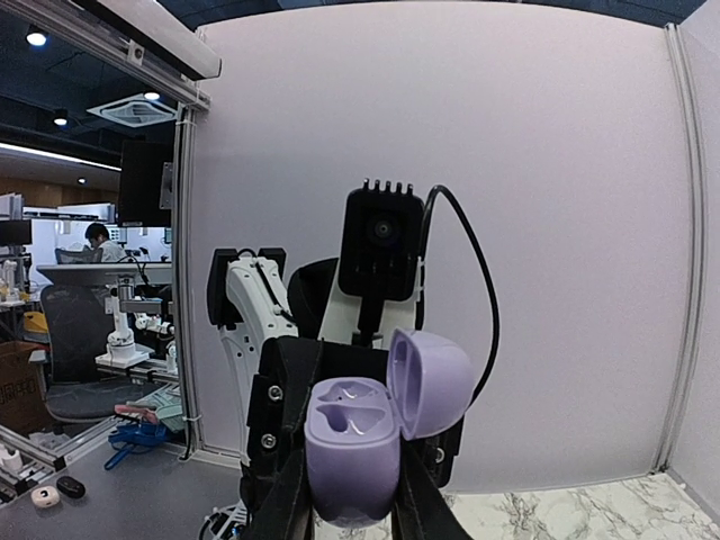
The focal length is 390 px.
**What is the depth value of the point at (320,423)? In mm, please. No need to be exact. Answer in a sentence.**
Its depth is about 77 millimetres.

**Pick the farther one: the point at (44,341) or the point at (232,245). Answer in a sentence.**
The point at (44,341), it's more distant.

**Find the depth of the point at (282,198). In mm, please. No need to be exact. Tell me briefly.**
Looks like 686 millimetres.

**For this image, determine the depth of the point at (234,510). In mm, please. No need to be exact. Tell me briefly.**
Roughly 548 millimetres from the viewpoint.

